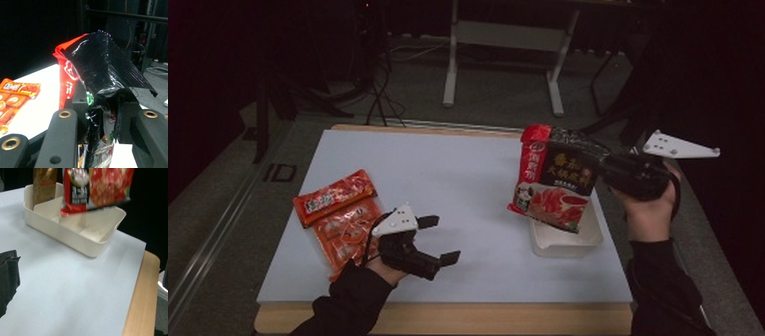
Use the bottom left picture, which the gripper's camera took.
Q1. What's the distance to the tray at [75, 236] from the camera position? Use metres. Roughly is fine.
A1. 0.33 m

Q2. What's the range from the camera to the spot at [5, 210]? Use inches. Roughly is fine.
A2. 17 in

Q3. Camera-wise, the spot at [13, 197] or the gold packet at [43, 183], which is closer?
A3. The gold packet at [43, 183]

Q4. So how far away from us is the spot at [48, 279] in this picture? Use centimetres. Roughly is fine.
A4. 27 cm

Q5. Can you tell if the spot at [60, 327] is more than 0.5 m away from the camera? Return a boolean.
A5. False

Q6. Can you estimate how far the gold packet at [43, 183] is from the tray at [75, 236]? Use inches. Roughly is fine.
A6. 6 in

